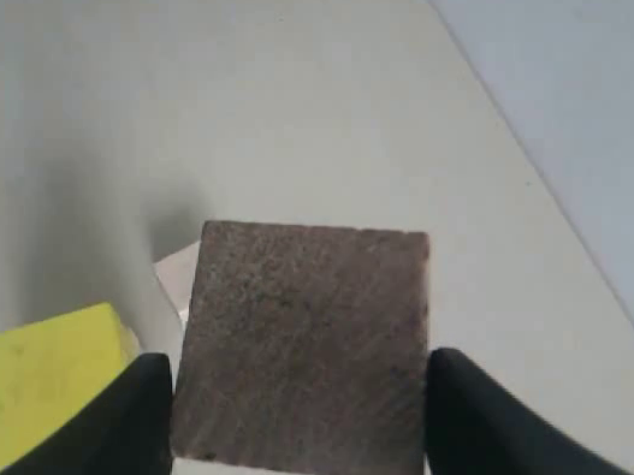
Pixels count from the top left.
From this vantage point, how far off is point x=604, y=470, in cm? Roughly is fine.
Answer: Depth: 8 centimetres.
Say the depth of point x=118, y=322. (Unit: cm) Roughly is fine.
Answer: That's 29 centimetres.
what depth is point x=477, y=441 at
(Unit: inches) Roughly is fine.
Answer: Point x=477, y=441 sits about 4 inches away.
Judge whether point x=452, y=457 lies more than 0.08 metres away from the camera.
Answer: Yes
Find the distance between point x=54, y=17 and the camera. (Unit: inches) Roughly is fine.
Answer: The depth is 21 inches.
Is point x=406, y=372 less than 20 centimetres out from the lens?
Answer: Yes
